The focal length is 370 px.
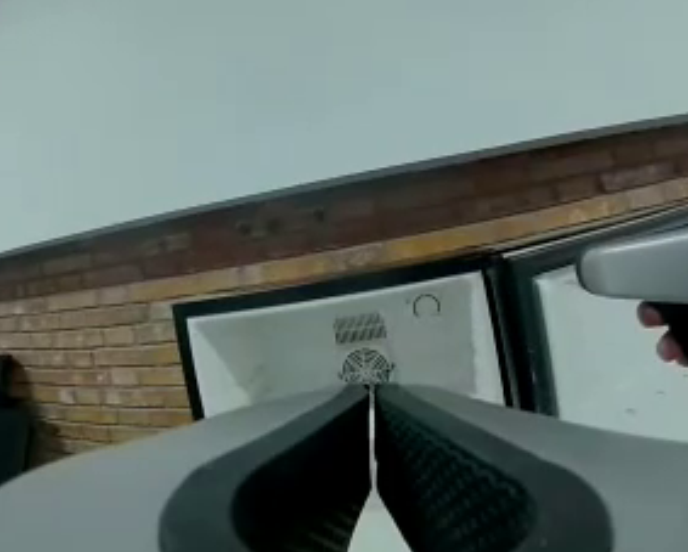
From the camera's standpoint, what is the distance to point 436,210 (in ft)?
2.618

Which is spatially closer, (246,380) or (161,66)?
(246,380)

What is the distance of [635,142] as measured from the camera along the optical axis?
2.273 feet

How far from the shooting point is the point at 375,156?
0.677 metres

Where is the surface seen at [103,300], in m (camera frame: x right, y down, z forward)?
(-0.695, 0.089, 0.981)

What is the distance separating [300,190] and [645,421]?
705 millimetres

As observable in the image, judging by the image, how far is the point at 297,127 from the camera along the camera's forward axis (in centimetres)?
70.0

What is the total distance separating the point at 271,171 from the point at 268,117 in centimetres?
11.6

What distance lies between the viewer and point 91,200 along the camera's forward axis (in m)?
0.807

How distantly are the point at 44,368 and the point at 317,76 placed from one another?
4.088 ft

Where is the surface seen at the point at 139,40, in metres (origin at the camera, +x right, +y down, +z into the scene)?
(-0.540, -0.581, 0.757)

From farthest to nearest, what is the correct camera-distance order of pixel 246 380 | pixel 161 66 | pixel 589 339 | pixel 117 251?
pixel 117 251, pixel 161 66, pixel 246 380, pixel 589 339

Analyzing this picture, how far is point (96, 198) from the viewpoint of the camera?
803mm

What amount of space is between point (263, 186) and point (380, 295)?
42.5 cm

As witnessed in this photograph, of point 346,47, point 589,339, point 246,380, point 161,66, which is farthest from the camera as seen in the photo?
point 161,66

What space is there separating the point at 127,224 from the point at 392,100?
67.9 cm

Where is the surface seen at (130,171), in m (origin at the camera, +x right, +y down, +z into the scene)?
(-0.509, -0.231, 0.780)

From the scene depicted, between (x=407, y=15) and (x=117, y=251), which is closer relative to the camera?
(x=407, y=15)

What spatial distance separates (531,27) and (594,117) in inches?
9.22

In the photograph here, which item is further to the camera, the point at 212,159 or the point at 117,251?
the point at 117,251

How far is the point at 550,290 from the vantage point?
13.55 inches

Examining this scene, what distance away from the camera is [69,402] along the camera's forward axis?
104.0 cm

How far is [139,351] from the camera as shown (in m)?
0.966
